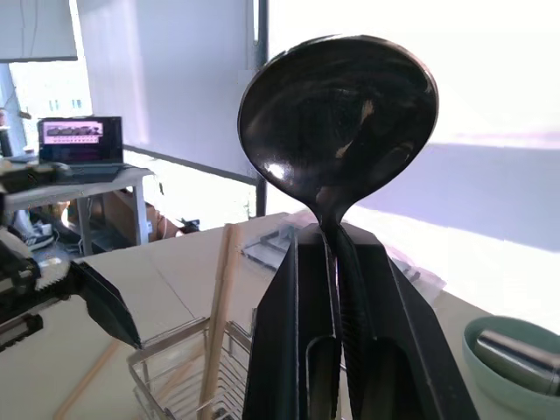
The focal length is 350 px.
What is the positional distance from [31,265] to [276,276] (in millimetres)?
202

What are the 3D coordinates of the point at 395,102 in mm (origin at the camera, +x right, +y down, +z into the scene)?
(32, -29, 93)

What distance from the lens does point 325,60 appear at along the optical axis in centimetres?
9.2

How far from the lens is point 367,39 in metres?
0.09

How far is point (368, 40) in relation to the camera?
0.290 feet

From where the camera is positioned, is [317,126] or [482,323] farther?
[482,323]

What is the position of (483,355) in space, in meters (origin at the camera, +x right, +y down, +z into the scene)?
(0.263, 0.185, 0.431)

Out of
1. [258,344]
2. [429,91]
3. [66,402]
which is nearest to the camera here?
[258,344]

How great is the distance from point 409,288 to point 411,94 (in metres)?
0.05

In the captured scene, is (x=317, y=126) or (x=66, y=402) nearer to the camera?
(x=317, y=126)

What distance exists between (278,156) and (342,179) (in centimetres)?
2.0

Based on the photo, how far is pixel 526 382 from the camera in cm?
39.7

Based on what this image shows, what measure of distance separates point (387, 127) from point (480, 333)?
1.543ft

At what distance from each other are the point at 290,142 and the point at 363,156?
2.2 centimetres

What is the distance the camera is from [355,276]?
0.235ft

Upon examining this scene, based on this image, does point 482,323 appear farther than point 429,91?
Yes

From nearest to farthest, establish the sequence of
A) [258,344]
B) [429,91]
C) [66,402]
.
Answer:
[258,344]
[429,91]
[66,402]

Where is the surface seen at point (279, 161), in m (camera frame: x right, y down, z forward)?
(0.001, -0.014, 0.103)

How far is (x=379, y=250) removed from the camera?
81 mm

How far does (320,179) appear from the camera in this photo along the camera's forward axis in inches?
4.01

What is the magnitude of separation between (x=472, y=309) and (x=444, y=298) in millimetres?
44

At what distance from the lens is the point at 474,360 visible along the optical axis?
411mm

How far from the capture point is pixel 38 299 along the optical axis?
0.21 m
